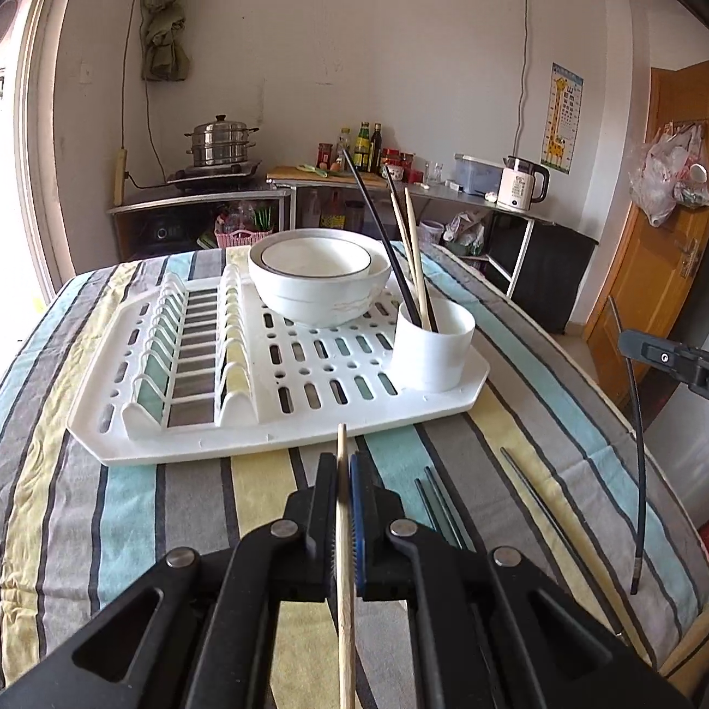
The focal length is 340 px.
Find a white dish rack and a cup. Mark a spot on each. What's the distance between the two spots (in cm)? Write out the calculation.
White dish rack: pixel (196, 372), depth ≈ 28.9 cm
Cup: pixel (426, 360), depth ≈ 26.9 cm
Gap across the image ≈ 20.3 cm
Depth gap = 28.9 - 26.9 = 2.0 cm
Total distance = √(gap across the image² + depth gap²) = √(20.3² + 2.0²) = 20.4 cm
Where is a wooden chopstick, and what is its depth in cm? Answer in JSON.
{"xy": [347, 663], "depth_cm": 7.9}
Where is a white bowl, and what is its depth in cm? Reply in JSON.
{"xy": [308, 301], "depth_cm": 30.2}
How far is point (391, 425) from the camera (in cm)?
25.4
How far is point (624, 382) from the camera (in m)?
1.22
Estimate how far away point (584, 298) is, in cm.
168.8
